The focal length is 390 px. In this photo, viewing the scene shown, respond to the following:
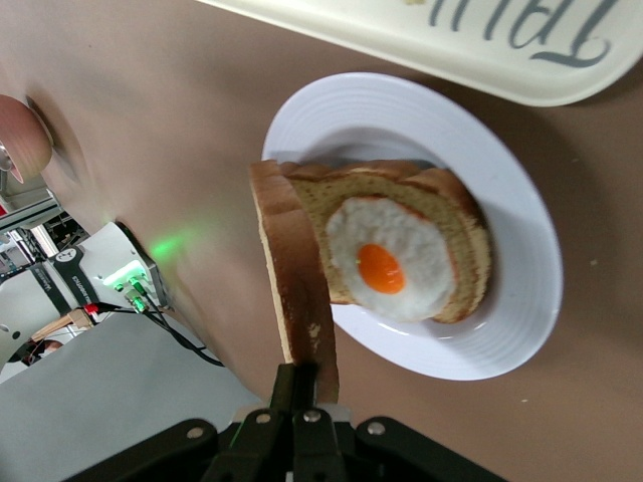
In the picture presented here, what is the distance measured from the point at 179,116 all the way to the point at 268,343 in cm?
34.6

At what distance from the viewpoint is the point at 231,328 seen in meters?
0.69

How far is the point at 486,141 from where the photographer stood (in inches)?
6.96

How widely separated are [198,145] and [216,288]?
0.900 ft

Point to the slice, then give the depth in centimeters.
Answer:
(297, 291), 14.5 centimeters

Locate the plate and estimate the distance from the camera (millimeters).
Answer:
(522, 222), 184 millimeters

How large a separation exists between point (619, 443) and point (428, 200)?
0.666ft

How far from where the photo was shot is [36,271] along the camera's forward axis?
73.1 centimetres

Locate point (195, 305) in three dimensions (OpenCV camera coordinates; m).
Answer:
(-0.257, 0.127, 0.776)

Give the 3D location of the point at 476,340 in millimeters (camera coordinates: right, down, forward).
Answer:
(96, 62, 243)

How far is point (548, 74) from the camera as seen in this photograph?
0.551 feet

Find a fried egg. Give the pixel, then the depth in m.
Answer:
(396, 256), 0.228 m

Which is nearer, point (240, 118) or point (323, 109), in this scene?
point (323, 109)

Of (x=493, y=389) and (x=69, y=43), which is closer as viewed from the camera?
(x=493, y=389)

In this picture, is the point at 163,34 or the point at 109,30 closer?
the point at 163,34

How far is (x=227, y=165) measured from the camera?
401 mm

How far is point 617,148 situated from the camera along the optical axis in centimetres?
16.9

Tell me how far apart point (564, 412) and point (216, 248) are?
431 mm

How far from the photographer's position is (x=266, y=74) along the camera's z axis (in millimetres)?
294

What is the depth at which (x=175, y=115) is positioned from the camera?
42.3 cm
